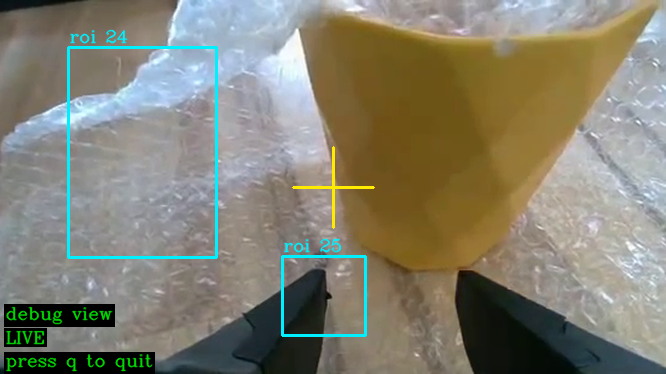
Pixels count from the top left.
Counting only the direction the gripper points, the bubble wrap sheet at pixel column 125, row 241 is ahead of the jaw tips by 6 cm.
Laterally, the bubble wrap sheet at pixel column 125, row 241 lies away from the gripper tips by 11 cm to the left.
